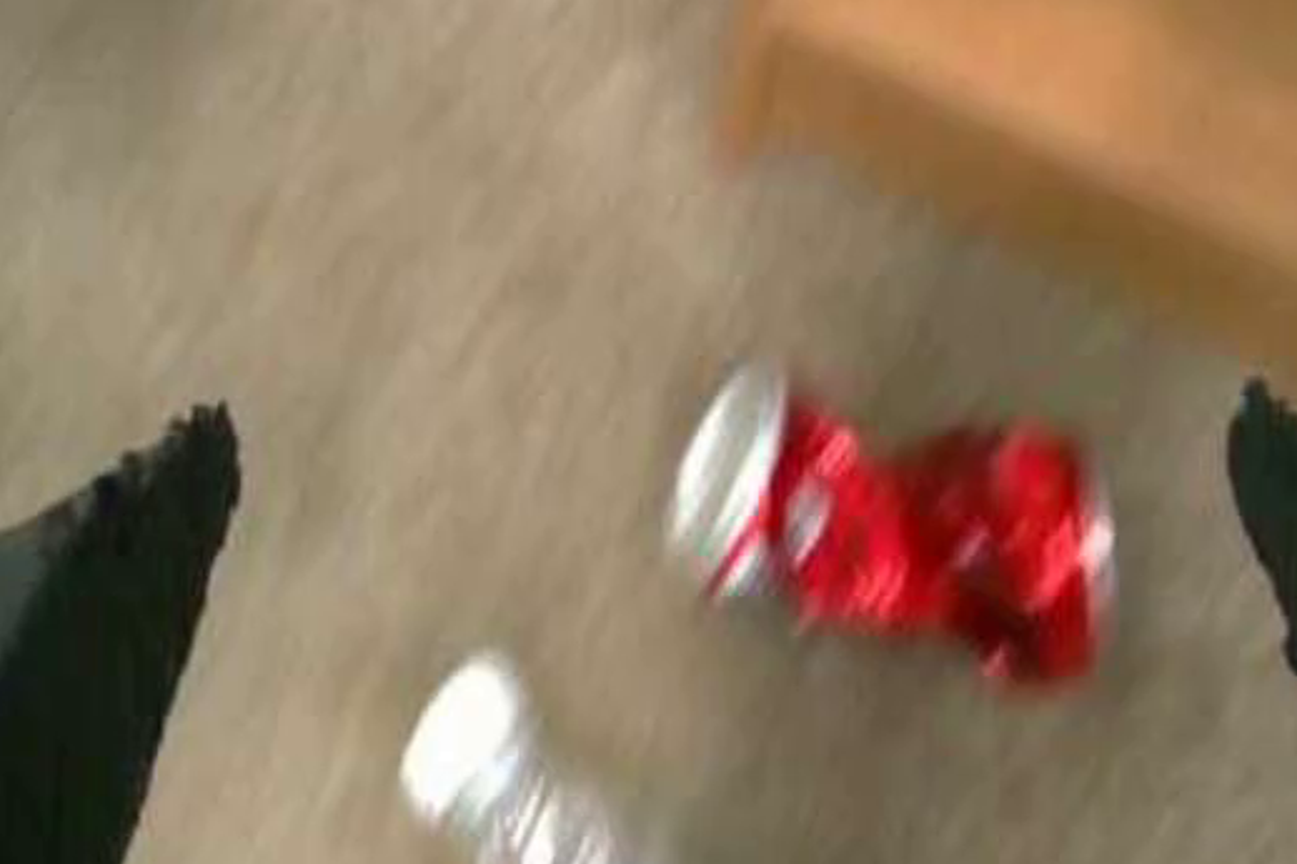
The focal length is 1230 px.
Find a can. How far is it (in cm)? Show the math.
Position in the image: (902, 517)
Edge pixels: (685, 452), (1112, 580)
Size in the image = √((1112 − 685)² + (580 − 452)²) = 446 px
Physical size ≈ 14.3 cm
Distance = focal length × physical size ÷ size in the image = 1230 × 14.3 ÷ 446 = 39.4 cm
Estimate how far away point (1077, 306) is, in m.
0.429
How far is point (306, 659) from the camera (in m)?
0.380
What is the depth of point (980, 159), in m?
0.400
